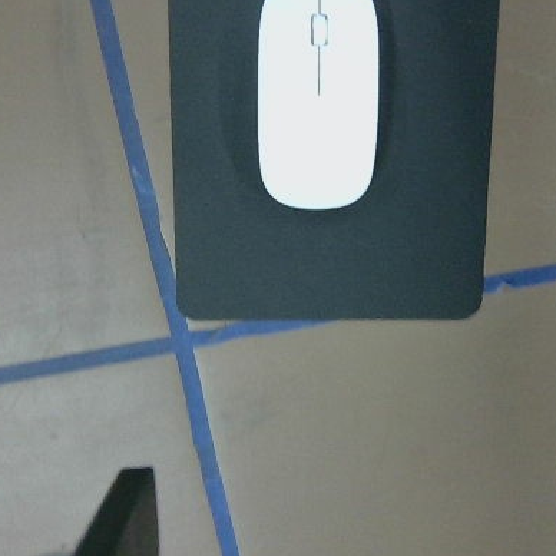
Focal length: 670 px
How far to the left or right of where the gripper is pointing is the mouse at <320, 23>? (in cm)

left by 0.5 centimeters

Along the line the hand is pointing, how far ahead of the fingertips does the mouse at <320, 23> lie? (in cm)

17.1 centimeters

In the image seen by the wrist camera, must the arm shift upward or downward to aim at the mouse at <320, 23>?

up

